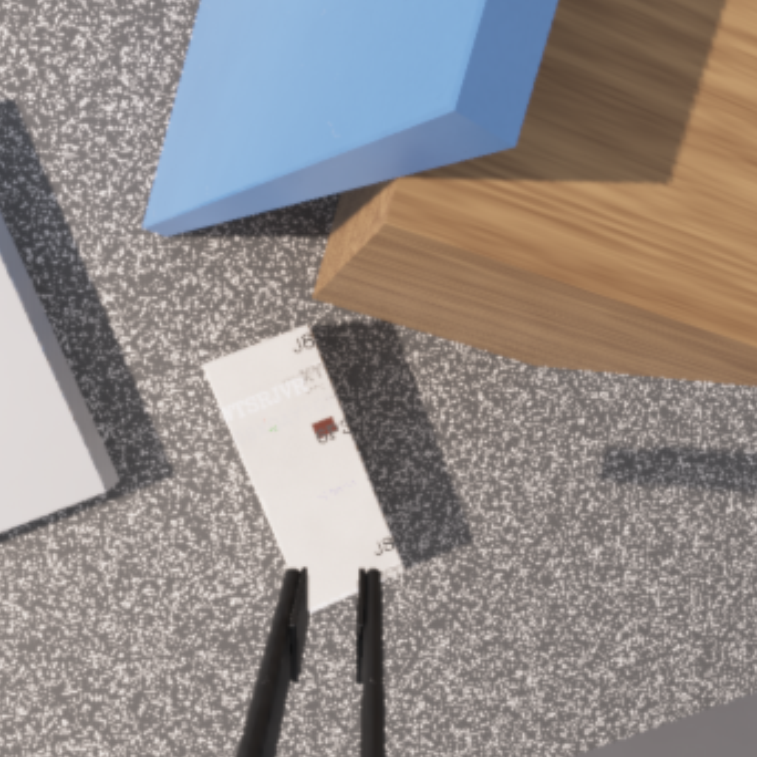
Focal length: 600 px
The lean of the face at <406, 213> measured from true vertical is 89 deg.
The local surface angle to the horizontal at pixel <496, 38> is 21 deg.
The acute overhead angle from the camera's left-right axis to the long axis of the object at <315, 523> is 69 deg.
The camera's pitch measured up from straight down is 11 deg.
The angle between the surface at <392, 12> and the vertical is 21 deg.
